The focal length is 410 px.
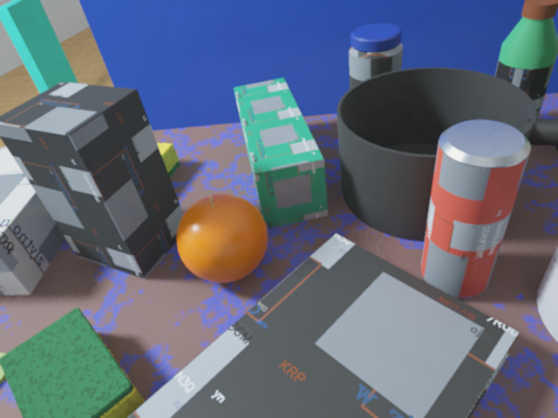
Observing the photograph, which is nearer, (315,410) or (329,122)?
(315,410)

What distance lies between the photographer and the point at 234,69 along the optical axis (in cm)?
84.3

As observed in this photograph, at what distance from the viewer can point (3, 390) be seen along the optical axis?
31.8 cm

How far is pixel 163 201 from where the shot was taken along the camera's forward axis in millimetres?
390

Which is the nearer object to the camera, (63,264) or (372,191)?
(372,191)

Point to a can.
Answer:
[471,204]

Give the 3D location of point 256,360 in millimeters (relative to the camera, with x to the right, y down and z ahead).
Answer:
(-15, 103, 280)

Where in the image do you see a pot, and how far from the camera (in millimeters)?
(417,128), 482 millimeters

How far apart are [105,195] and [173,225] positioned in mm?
94

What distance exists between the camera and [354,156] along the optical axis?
367 millimetres

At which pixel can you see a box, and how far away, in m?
(282,154), 0.391 m

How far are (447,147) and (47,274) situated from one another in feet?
1.254

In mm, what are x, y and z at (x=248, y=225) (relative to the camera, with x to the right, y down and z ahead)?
(-25, 14, 336)

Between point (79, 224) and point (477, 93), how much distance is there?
0.409 meters

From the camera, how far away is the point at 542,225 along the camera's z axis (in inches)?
14.78

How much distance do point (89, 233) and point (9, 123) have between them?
0.368ft

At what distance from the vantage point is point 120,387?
0.270 meters

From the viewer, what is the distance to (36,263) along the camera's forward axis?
15.77 inches

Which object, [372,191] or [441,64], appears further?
[441,64]

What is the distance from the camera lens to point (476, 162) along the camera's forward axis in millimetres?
246
